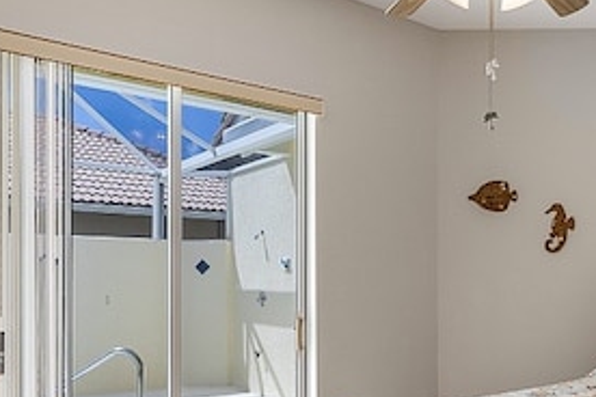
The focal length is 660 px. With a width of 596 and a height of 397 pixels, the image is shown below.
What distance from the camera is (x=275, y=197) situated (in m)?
3.86

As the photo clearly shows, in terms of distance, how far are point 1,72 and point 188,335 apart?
1.39m

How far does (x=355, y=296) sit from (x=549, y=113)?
168 cm

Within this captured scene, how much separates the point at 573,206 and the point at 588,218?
0.41ft

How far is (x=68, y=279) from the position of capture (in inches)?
120

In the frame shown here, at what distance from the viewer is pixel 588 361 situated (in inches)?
148

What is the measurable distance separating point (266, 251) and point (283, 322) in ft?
1.36

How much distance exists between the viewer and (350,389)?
372 centimetres

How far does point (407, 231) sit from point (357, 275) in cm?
47

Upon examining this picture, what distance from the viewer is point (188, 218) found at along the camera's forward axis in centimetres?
349

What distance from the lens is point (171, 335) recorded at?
10.8 feet

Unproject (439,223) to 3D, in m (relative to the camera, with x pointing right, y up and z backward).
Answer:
(0.92, -0.16, -4.19)

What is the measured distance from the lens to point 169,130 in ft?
11.2

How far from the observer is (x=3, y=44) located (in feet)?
9.70

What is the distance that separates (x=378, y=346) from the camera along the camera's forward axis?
385cm

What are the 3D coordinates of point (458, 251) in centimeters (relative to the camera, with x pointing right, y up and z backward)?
(104, -34, -412)

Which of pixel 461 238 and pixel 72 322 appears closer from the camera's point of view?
pixel 72 322

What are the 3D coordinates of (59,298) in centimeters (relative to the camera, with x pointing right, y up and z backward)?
(-97, -44, -299)

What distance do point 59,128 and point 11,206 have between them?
14.9 inches

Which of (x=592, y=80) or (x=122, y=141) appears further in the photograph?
(x=592, y=80)

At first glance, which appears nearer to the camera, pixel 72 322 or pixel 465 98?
pixel 72 322
